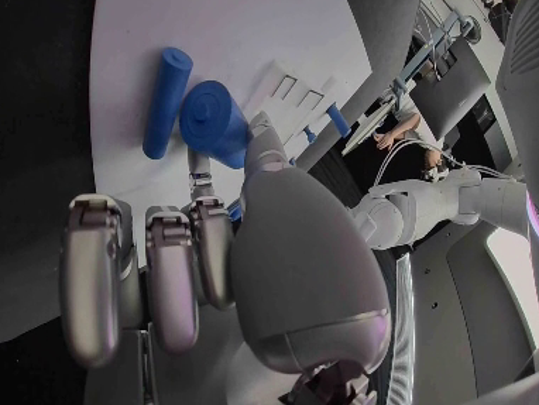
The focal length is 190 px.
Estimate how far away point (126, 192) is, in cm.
12.6
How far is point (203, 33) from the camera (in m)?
0.078
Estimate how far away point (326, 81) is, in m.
0.198
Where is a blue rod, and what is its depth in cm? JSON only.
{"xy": [167, 102], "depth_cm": 7.5}
